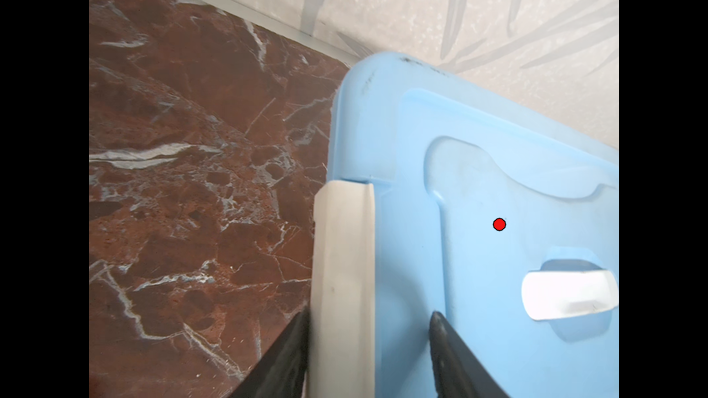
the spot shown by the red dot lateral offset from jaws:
7.8 centimeters to the right.
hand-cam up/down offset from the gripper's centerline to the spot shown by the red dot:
1.6 centimeters up.
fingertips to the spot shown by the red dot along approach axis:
4.8 centimeters.
